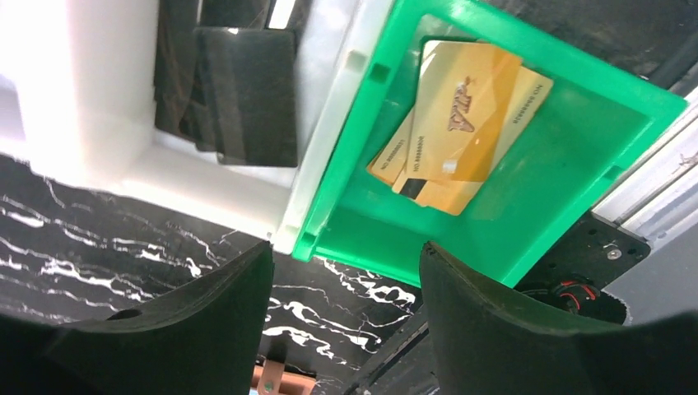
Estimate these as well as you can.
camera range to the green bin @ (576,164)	16.9 cm
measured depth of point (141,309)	7.9 cm
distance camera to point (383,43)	12.7 cm
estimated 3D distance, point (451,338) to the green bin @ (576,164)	11.8 cm
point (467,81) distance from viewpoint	20.1 cm
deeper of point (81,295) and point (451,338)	point (81,295)
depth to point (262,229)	22.8 cm
